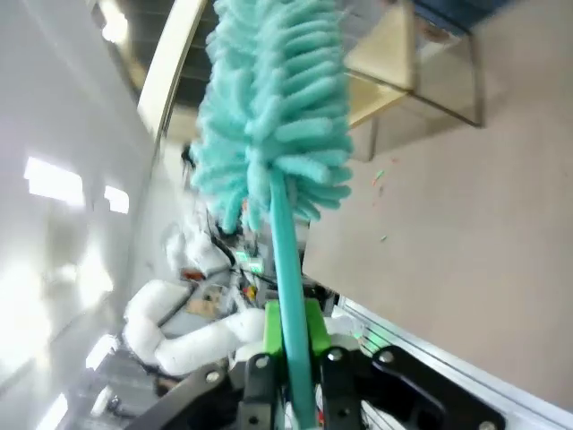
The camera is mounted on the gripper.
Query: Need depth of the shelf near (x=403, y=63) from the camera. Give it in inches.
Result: 18.5 inches
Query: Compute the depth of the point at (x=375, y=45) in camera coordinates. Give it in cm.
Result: 57.9 centimeters
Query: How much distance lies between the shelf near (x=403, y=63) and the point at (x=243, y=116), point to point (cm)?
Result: 44.5 centimeters
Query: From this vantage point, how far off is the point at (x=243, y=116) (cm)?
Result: 15.0 centimeters
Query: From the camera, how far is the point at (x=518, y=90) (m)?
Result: 0.400 meters
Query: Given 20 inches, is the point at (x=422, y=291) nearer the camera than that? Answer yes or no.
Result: no
